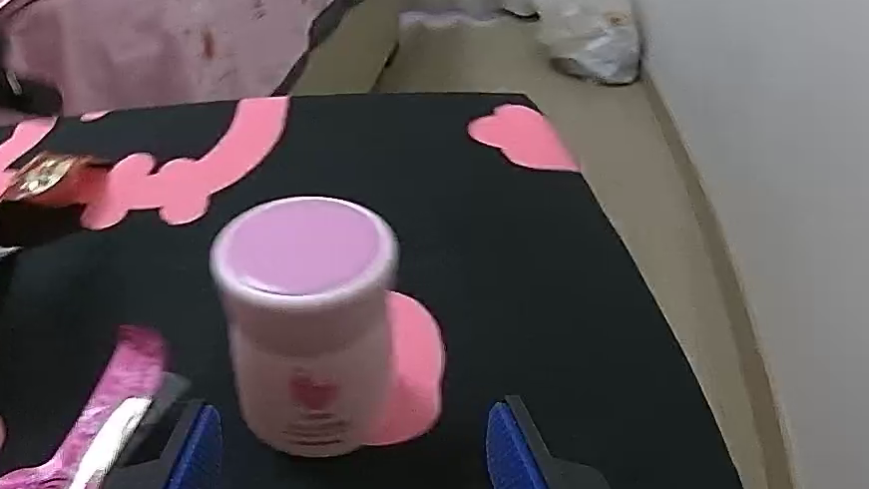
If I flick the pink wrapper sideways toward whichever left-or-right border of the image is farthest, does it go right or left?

right

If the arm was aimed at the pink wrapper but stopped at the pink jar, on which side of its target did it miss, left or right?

right

